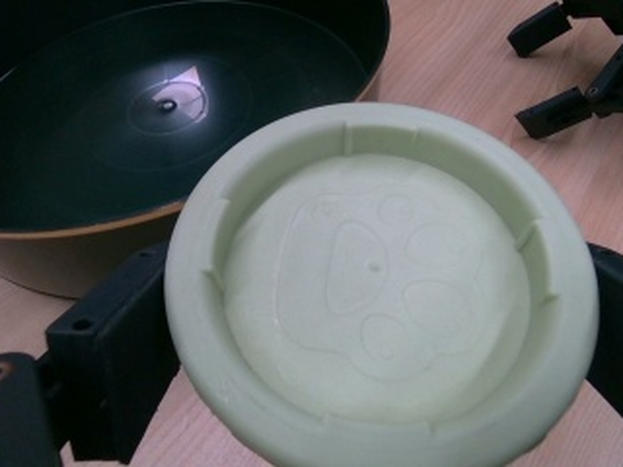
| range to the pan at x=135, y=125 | 28.2 centimetres. |
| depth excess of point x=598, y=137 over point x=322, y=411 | 21.5 centimetres. |
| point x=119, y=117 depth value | 28.7 centimetres. |
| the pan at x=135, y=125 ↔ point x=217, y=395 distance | 25.9 centimetres. |
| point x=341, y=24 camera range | 30.1 centimetres. |
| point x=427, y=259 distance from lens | 8.5 centimetres. |
